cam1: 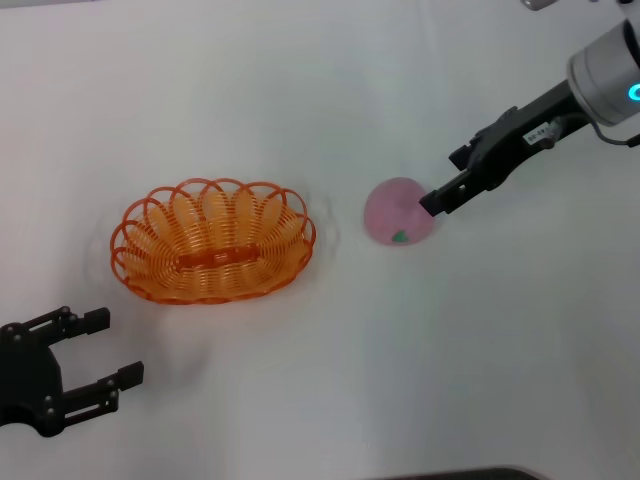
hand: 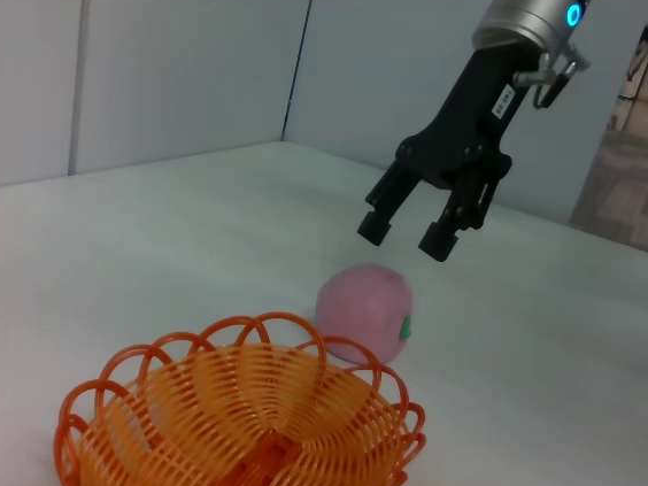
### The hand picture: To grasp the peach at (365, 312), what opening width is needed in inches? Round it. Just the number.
2

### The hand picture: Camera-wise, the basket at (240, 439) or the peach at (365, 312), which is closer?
basket

